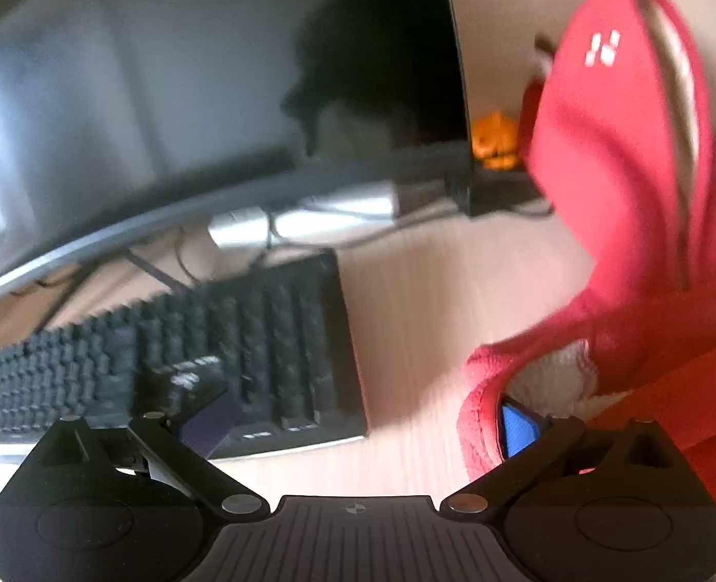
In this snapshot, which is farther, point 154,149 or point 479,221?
point 479,221

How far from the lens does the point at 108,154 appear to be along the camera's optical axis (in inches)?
7.99

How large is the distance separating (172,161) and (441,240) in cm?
21.8

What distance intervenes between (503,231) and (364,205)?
0.12 m

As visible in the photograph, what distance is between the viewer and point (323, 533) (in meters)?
0.05

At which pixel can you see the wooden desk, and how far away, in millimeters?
(415, 319), 266 millimeters

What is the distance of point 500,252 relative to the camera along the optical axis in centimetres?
29.5

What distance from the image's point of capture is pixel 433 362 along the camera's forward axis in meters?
0.24

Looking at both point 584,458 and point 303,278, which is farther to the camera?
point 303,278

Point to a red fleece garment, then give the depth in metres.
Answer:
(625,166), 0.189 metres

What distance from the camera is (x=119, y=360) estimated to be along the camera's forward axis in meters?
0.23

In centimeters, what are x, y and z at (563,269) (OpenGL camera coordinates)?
(16.0, 1.8, -26.9)

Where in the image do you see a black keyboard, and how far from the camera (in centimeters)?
(174,361), 22.6 centimeters

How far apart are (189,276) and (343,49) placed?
0.26m

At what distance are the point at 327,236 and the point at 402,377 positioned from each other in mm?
159

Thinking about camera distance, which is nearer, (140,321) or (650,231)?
(650,231)

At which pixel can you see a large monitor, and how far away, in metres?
(148, 89), 0.181 metres

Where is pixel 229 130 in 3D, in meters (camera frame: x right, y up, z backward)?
(-0.076, 0.096, -0.206)

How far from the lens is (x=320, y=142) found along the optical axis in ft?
0.71

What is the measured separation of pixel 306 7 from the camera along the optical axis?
0.529ft

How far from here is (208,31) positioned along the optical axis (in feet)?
0.54
